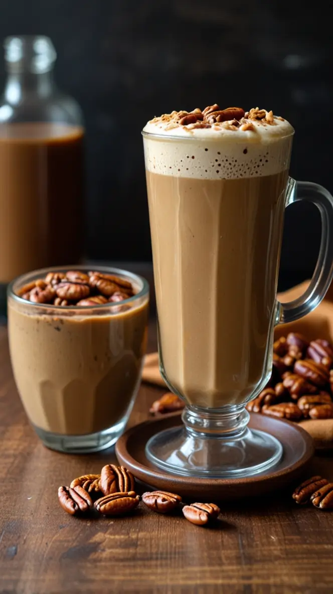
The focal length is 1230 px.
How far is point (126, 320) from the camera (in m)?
0.59
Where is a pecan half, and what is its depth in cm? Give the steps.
Location: (117, 503)
Opposite edges: (95, 507), (139, 499)
Span in pixels = sqrt((139 - 95)**2 + (507 - 499)**2) = 45 px
Physical span ~ 1.9 cm
Distance = focal length * physical span / span in pixels = 1230 * 1.9 / 45 = 51.9 cm
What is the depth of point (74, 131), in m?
0.80
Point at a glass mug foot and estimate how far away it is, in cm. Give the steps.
Location: (213, 445)
Opposite edges: (146, 445), (281, 446)
Span in pixels = sqrt((281 - 146)**2 + (446 - 445)**2) = 135 px
Physical span ~ 6.2 cm
Distance = focal length * physical span / span in pixels = 1230 * 6.2 / 135 = 56.5 cm
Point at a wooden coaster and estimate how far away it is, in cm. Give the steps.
Location: (217, 487)
Opposite edges: (119, 460), (308, 460)
Span in pixels = 308 - 119 = 189 px
Physical span ~ 8.4 cm
Distance = focal length * physical span / span in pixels = 1230 * 8.4 / 189 = 54.7 cm
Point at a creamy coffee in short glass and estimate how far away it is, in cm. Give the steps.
Location: (79, 362)
Opposite edges: (75, 451), (82, 268)
Span in pixels = sqrt((82 - 75)**2 + (451 - 268)**2) = 183 px
Physical span ~ 8.8 cm
Distance = focal length * physical span / span in pixels = 1230 * 8.8 / 183 = 59.1 cm
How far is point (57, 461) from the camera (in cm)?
58.1
